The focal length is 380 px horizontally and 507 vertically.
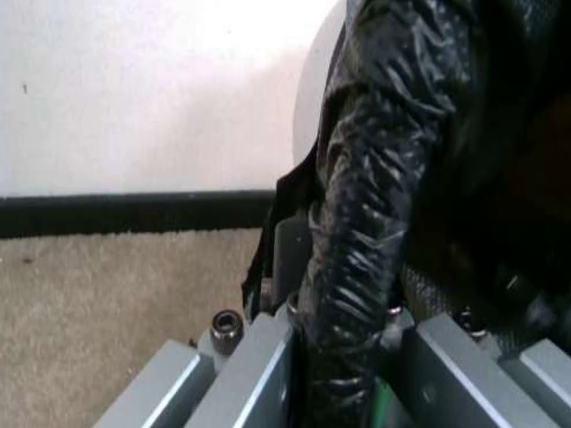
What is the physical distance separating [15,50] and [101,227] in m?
0.198

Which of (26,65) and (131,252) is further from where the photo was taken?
(131,252)

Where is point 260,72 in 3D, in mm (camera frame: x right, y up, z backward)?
(-29, 125, -443)

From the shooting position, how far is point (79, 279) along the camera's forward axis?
0.474 meters

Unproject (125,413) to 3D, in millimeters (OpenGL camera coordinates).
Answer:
(-31, -29, -74)

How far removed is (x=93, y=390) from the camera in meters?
0.406

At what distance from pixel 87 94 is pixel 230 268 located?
23.9 centimetres

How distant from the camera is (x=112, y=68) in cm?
40.3

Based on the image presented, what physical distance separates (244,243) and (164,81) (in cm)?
20.7

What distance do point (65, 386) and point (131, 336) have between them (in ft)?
0.244

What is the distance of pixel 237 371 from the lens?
0.268 feet

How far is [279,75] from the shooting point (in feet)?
1.475

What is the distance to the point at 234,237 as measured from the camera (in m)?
0.554

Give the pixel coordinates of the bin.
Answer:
[314, 93]

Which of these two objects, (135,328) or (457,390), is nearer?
(457,390)

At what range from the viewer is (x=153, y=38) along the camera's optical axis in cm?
39.4

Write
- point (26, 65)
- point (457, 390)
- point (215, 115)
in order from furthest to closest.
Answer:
point (215, 115), point (26, 65), point (457, 390)

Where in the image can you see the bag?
(371,217)

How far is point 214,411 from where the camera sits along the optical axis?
2.88 inches
